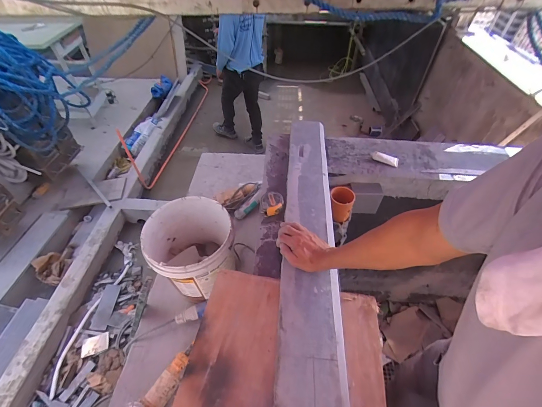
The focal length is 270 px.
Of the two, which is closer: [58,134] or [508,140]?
[508,140]

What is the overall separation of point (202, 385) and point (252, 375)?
0.311ft

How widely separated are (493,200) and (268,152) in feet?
2.721

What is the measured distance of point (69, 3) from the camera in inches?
44.39

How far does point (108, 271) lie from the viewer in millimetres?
2047

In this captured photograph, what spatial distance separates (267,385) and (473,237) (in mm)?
442

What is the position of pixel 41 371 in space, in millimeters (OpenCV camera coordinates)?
(-1322, 968, 1544)

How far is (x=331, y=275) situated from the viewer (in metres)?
0.655

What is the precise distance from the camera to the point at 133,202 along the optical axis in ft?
7.521

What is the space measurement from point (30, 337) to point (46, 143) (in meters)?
1.442

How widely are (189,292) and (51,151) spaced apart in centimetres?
208.5

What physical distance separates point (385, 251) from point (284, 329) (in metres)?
0.271

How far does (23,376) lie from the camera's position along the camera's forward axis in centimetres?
144.8

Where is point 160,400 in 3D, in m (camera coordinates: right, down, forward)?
(-0.339, 0.606, 0.824)

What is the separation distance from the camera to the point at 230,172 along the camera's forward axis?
166.3 cm

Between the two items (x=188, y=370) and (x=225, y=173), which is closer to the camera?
(x=188, y=370)

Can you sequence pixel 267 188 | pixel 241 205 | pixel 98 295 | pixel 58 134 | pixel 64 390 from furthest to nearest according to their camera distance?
pixel 58 134 > pixel 98 295 > pixel 64 390 > pixel 241 205 > pixel 267 188

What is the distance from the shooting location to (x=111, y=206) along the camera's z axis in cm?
222.7

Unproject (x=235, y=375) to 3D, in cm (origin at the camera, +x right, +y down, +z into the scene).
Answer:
(-7.1, 33.8, 52.6)

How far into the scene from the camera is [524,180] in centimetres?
23.4

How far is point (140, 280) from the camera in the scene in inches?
80.62

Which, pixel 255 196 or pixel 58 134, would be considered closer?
pixel 255 196

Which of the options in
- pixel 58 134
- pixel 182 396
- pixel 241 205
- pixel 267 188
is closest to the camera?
pixel 182 396
